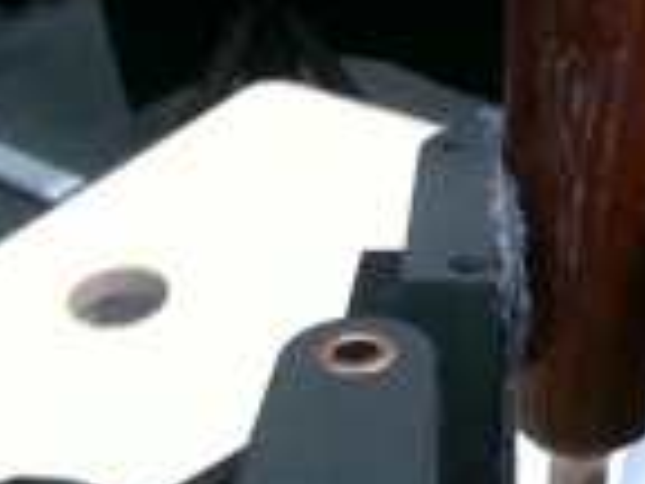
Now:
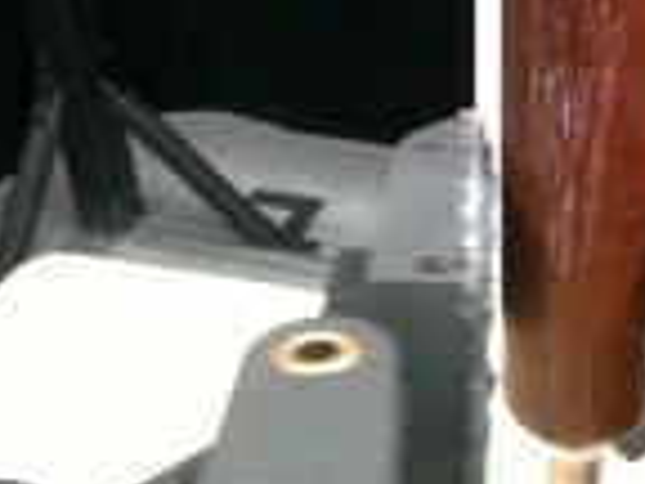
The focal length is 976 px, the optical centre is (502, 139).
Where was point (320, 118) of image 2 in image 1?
[477, 79]
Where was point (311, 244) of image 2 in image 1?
hidden
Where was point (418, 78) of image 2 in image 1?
hidden
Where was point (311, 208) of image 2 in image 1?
hidden
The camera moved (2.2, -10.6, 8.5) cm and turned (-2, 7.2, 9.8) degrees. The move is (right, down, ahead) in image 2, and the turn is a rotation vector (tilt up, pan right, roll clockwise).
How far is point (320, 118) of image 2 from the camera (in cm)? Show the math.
Same point in image 1: (477, 79)
Lens distortion: small
Without the rotation = (477, 79) rotated by (2, -7.2, -9.8) degrees = (341, 60)
Parallax in y = 60 − 118 = -58 px
Pixels from centre = 60 − 139 = -79 px
Depth = (focal length × move down − pixels from centre × move ahead) ÷ parallax = (976 × (-10.6) − (-79) × 8.5) ÷ (-58) = (-10345.6 − (-671.5)) ÷ (-58) = -9674.1 ÷ (-58) = 166.8 cm
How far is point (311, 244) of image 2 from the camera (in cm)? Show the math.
Same point in image 1: hidden, so can't triangulate
Depth by eye ≈ 169.5 cm
